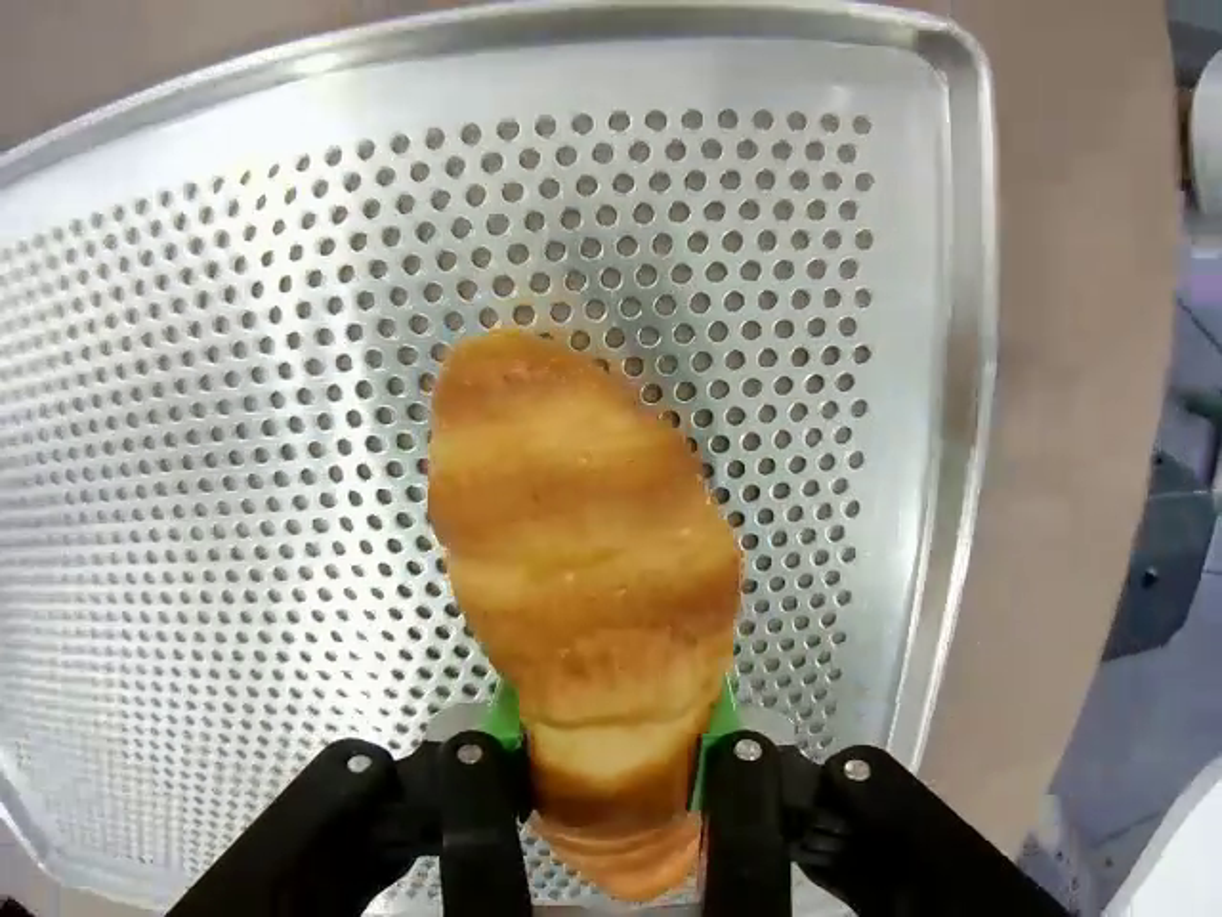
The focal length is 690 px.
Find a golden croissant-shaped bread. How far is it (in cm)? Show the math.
Position in the image: (592, 553)
Edges: (483, 644), (738, 554)
Apparent span = sqrt((738 - 483)**2 + (644 - 554)**2) = 270 px
Real span ~ 4.5 cm
Distance from the camera = focal length * real span / apparent span = 690 * 4.5 / 270 = 11.5 cm
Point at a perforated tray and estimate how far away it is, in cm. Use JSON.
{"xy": [707, 191], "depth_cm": 14.6}
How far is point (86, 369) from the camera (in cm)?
15.2
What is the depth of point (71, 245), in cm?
14.0
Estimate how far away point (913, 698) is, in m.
0.197
